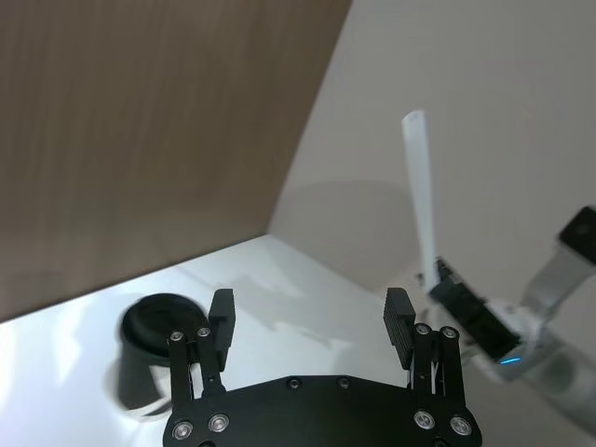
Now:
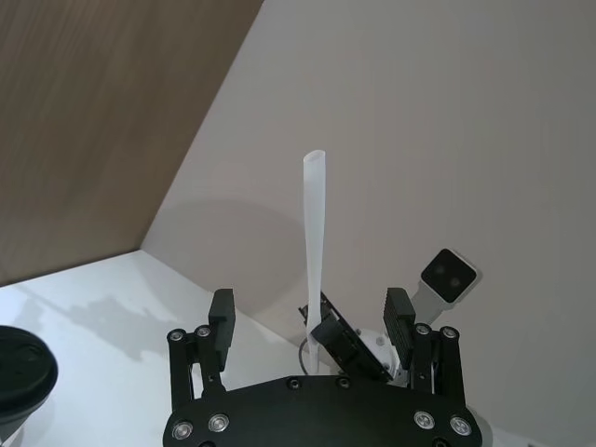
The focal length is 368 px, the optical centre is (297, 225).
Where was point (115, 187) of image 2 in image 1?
[242, 179]
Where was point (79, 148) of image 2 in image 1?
[212, 147]
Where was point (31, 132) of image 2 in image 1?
[176, 138]
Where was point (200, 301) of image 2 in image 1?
[323, 278]
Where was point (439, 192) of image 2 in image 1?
[584, 146]
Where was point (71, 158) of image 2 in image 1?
[206, 157]
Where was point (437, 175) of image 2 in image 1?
[580, 127]
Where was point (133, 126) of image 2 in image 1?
[253, 121]
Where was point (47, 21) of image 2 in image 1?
[181, 43]
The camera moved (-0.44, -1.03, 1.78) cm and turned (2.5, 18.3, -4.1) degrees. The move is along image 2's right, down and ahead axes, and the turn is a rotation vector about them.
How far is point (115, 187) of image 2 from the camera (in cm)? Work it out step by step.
Match in image 1: (242, 179)
Lens distortion: small
Without the rotation = (242, 179) rotated by (-2.5, -18.3, 4.1) degrees = (115, 183)
Disparity in y = 183 − 187 = -4 px, too small to triangulate
Estimated depth ≈ 62.2 cm
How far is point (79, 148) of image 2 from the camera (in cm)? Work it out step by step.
Match in image 1: (212, 147)
Lens distortion: small
Without the rotation = (212, 147) rotated by (-2.5, -18.3, 4.1) degrees = (81, 143)
Disparity in y = 143 − 148 = -5 px, too small to triangulate
Estimated depth ≈ 49.9 cm
